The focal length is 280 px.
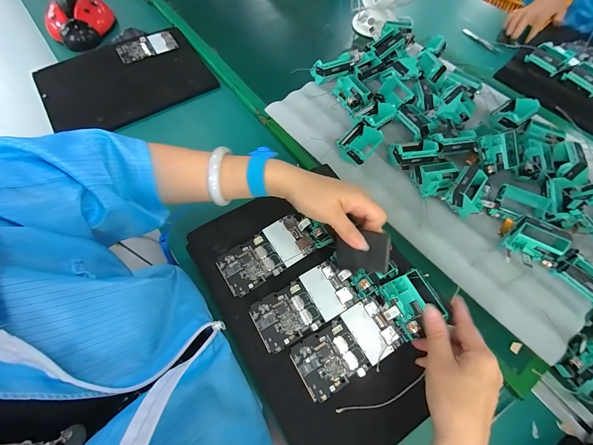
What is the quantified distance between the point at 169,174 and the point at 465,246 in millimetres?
433

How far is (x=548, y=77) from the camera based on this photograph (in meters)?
0.571

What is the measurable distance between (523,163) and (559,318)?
0.822ft

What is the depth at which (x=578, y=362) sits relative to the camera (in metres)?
0.360

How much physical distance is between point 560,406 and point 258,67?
2.858 ft

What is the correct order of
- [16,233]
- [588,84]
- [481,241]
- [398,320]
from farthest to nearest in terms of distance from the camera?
[588,84], [481,241], [398,320], [16,233]

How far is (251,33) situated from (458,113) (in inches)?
21.65

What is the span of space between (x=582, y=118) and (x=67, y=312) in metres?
0.860

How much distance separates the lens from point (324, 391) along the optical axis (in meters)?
0.311

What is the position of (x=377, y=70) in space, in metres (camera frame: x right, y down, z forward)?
(0.168, -0.315, 0.573)

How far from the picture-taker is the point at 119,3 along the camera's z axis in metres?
0.675

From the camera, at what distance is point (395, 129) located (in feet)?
1.723

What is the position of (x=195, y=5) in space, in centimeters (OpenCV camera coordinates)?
(-25.5, -54.5, 69.7)

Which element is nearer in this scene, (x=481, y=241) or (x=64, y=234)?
(x=64, y=234)

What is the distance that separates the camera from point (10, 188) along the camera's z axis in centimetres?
21.2

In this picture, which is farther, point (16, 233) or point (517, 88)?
point (517, 88)

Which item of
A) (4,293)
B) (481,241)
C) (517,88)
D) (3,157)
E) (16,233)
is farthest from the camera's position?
(517,88)

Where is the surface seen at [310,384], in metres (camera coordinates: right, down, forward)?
(0.016, 0.184, 0.314)

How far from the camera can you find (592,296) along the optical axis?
0.372 m

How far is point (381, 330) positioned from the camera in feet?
1.114

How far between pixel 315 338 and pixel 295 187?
182 millimetres

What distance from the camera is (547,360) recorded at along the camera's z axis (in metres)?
0.367

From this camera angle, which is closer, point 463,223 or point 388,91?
point 463,223
